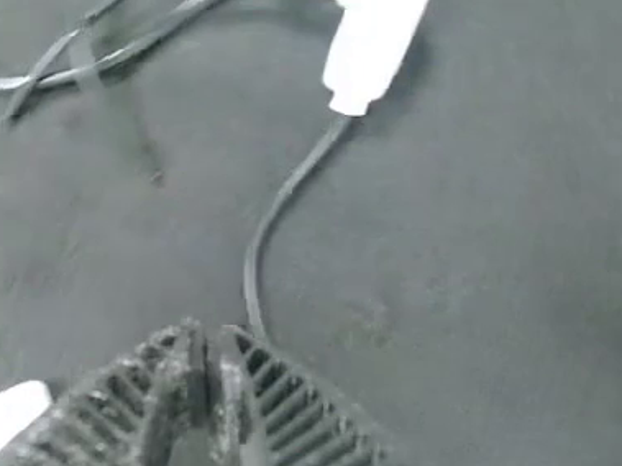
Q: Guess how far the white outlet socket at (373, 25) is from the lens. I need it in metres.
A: 0.296
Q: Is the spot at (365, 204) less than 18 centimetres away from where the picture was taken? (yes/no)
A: No
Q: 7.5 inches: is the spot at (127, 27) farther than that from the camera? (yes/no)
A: Yes
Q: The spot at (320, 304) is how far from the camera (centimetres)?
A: 30.6
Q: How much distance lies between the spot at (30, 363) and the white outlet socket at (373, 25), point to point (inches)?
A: 7.6
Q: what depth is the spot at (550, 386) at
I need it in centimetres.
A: 31.1
